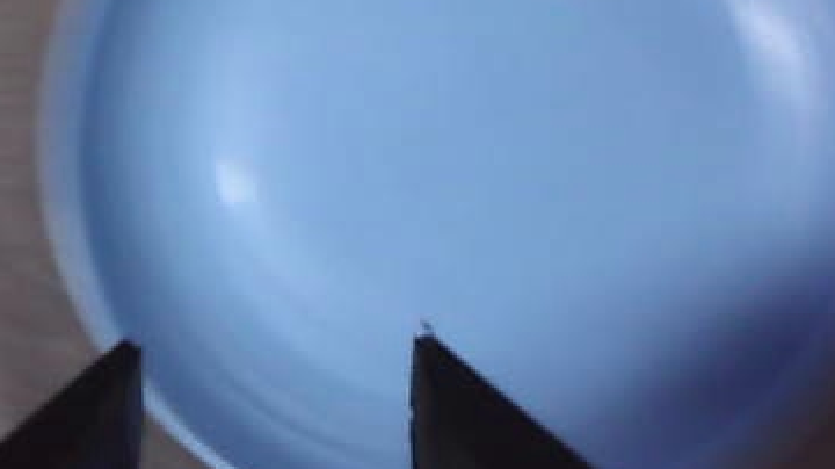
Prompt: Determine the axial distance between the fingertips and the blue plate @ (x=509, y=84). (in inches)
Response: 5.7 in

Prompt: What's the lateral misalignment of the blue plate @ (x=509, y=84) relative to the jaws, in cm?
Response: Right 5.9 cm

